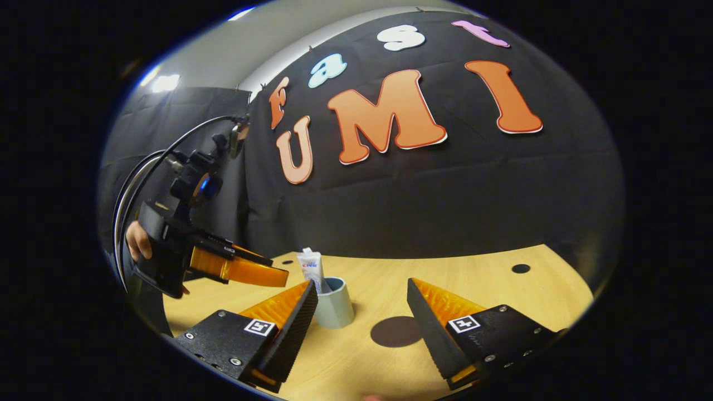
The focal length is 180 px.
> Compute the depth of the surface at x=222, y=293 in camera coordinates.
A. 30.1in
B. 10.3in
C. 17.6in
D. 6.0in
C.
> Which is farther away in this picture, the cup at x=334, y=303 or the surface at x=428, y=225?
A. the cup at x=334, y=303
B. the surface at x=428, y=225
B.
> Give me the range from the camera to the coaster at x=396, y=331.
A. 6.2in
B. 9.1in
B.
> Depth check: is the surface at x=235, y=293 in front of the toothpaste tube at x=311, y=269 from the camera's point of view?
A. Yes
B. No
B.
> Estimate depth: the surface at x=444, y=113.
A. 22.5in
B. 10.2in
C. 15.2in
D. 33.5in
C.
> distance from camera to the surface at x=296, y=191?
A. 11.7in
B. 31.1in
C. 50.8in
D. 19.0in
B.
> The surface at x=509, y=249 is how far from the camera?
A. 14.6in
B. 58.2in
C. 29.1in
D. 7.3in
A.
